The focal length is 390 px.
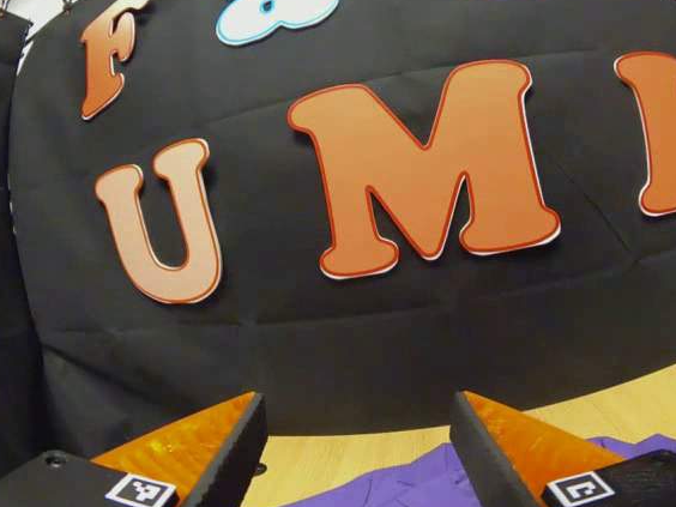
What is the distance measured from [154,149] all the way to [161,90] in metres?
0.094

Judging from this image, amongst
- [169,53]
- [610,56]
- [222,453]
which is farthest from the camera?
[169,53]

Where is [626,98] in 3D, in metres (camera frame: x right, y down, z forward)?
(0.324, -0.192, 0.307)

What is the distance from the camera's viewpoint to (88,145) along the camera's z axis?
0.480m

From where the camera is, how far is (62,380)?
56.1 cm

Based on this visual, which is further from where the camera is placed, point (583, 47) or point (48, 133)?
point (48, 133)

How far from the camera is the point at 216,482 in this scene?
87 millimetres

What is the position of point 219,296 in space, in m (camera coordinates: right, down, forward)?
(-0.150, 0.063, 0.470)

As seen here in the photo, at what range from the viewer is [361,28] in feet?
1.184

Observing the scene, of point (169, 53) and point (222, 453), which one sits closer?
point (222, 453)

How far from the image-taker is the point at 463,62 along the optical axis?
0.345 meters

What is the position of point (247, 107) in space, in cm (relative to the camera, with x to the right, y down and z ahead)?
(-10.9, -19.5, 41.5)

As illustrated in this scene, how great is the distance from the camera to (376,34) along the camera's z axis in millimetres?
359

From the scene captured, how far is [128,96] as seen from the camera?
451 millimetres

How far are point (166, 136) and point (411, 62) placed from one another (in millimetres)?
325

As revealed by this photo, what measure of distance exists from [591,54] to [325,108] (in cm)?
31.6

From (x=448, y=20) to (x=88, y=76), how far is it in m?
0.542

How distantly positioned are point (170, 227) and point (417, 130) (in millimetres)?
336

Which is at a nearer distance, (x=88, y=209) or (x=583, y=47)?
(x=583, y=47)

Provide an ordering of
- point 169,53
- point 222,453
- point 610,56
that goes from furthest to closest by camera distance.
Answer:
1. point 169,53
2. point 610,56
3. point 222,453

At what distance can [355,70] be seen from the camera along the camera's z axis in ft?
1.233

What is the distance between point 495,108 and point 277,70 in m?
0.251

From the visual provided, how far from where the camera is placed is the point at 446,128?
36.1cm
